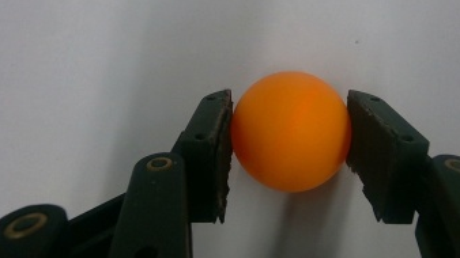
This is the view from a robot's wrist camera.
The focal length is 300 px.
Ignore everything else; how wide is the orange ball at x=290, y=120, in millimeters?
Something like 34 mm.

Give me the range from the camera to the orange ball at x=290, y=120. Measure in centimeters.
About 8 cm from the camera.

